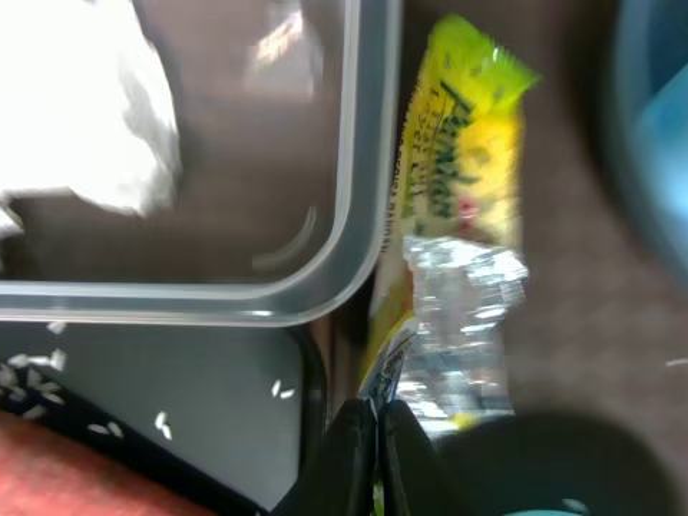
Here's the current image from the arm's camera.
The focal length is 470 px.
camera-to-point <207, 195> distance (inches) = 6.9
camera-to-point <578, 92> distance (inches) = 7.1
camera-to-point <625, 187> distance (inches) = 6.6
